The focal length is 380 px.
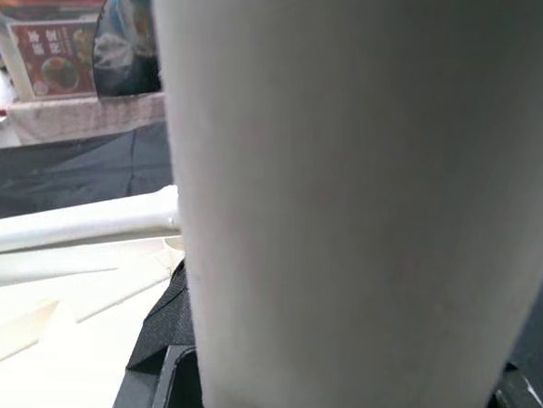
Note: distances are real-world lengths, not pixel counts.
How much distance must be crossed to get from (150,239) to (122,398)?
0.288 meters

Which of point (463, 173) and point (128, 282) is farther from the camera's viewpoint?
point (128, 282)

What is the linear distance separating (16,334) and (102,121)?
812 millimetres

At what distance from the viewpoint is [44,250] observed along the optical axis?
0.320m

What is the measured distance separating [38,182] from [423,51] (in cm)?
63.1

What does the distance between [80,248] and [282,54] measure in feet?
1.094

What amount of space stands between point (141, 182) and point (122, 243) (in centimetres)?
22.6

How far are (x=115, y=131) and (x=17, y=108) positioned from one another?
0.235 meters

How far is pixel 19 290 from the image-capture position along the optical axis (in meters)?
0.311

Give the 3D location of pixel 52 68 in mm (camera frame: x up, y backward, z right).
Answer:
(341, -925, -551)

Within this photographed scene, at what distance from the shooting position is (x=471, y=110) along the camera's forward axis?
4.4 centimetres

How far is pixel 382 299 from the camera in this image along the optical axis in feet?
0.169

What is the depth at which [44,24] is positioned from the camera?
2.871 feet

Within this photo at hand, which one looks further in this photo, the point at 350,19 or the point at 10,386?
the point at 10,386

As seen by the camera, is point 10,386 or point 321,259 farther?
point 10,386

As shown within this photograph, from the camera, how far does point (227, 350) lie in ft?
0.204

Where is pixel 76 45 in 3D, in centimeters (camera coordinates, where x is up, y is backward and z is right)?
(39.2, -90.9, -48.2)

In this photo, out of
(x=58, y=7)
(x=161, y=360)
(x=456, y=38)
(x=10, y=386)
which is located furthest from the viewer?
(x=58, y=7)

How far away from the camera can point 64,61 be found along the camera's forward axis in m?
0.923

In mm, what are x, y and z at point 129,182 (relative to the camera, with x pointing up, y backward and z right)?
(31, -544, -207)

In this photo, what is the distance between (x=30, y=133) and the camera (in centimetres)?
95.3

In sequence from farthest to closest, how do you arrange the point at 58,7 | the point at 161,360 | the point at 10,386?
the point at 58,7 → the point at 10,386 → the point at 161,360

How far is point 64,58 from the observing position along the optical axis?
91.9 cm
